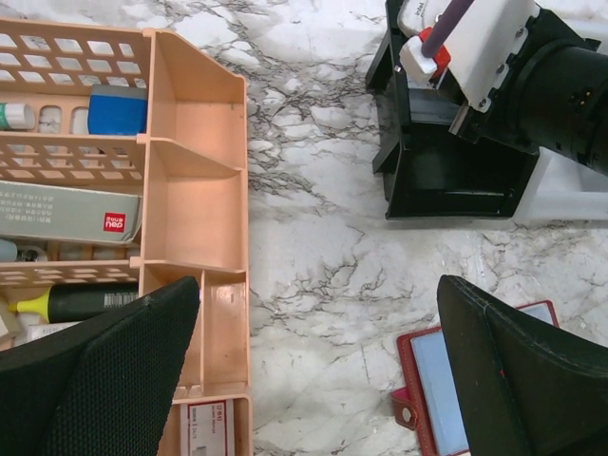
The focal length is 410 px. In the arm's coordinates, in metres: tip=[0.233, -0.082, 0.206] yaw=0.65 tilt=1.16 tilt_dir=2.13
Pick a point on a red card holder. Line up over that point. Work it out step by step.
Red card holder: at (408, 401)
Going straight down, the gripper lands at: (280, 320)
Error right in the image ≈ 0.107 m
Error up in the image ≈ -0.066 m
Image right, in the arm's axes = (cos(yaw), sin(yaw)) = (cos(0.65), sin(0.65)) = (0.796, 0.605)
Image up, in the arm's axes = (-sin(yaw), cos(yaw)) = (-0.605, 0.796)
Move = error right × image right + error up × image up = 0.107 × (0.796, 0.605) + (-0.066) × (-0.605, 0.796) = (0.125, 0.012) m
Target = tip + move = (0.233, -0.082) + (0.125, 0.012) = (0.358, -0.070) m
Distance to move = √(0.125² + 0.012²) = 0.126 m
Lined up to begin with (within 0.02 m)? 0.126 ≥ 0.02, so no
